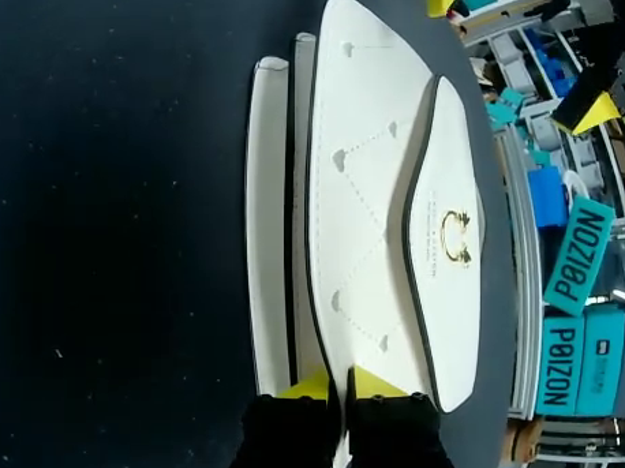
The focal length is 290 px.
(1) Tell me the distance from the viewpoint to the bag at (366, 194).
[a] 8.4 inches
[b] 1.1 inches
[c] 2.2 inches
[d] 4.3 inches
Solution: [d] 4.3 inches
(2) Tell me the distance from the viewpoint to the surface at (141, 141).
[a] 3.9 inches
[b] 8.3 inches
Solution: [a] 3.9 inches
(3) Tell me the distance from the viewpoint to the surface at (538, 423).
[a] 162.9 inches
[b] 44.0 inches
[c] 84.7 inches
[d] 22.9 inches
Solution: [d] 22.9 inches
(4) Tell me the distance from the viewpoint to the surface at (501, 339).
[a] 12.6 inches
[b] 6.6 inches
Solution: [a] 12.6 inches
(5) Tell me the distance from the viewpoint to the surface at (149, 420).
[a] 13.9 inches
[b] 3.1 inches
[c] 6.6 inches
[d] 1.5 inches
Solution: [b] 3.1 inches
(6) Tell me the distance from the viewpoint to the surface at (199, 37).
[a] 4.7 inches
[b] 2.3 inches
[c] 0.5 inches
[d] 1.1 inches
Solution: [a] 4.7 inches
